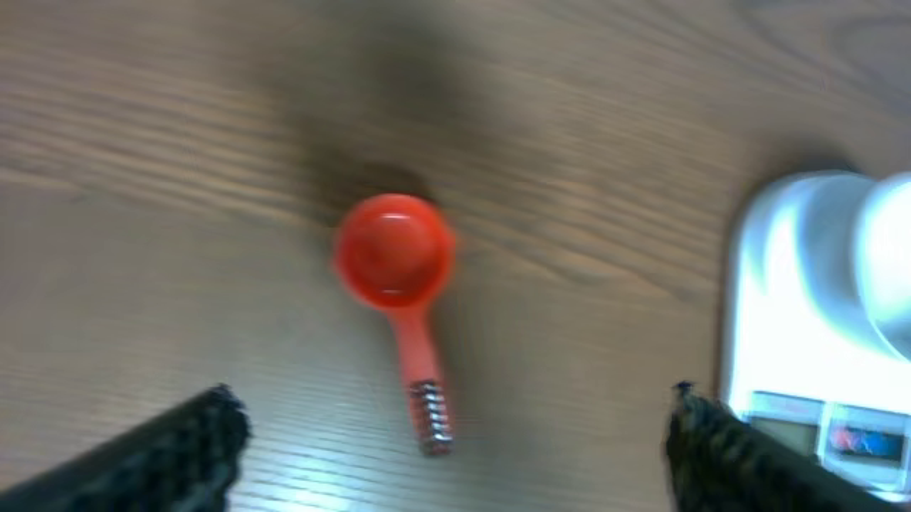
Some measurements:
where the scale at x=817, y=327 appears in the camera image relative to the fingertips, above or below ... above
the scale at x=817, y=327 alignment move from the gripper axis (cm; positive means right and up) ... 23.3, -10.0
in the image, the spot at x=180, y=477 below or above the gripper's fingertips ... below
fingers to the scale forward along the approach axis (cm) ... 17.6
